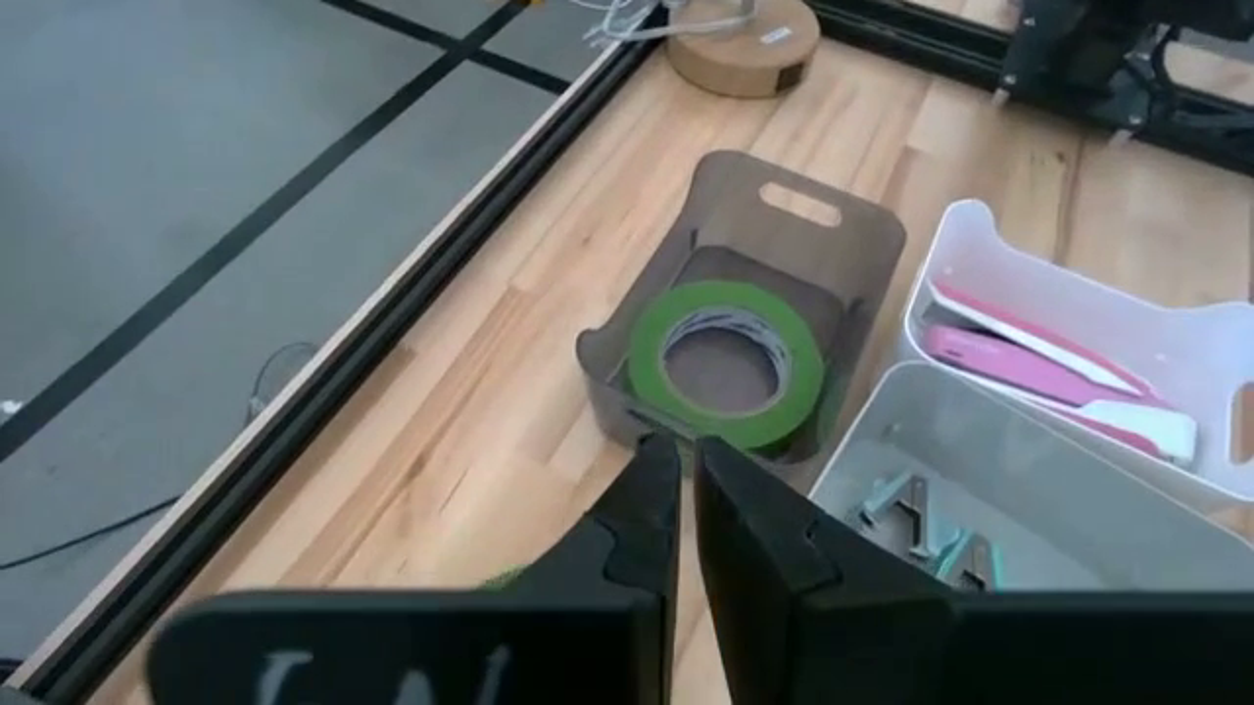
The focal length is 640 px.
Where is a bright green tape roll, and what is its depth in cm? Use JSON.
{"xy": [733, 306], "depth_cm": 41.4}
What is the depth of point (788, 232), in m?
0.442
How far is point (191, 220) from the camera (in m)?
1.613
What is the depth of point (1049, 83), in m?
0.562
